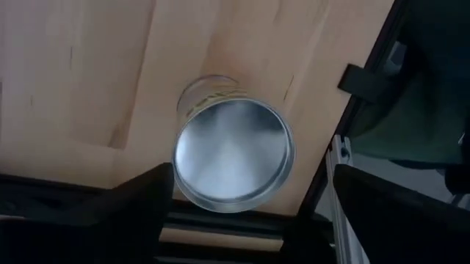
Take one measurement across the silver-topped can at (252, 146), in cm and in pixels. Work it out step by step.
Real size ≈ 6.5 cm
Edge pixels: (176, 139), (294, 150)
Apparent size = √((294 − 176)² + (150 − 139)²) = 119 px
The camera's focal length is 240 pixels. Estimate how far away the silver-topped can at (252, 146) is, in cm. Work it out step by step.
Distance = focal length × real size ÷ apparent size = 240 × 6.5 ÷ 119 = 13.1 cm
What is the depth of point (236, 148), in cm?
12.8
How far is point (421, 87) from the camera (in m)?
0.561
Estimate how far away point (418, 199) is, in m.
0.070
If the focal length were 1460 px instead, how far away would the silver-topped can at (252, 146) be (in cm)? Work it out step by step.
Distance = focal length × real size ÷ apparent size = 1460 × 6.5 ÷ 119 = 79.7 cm
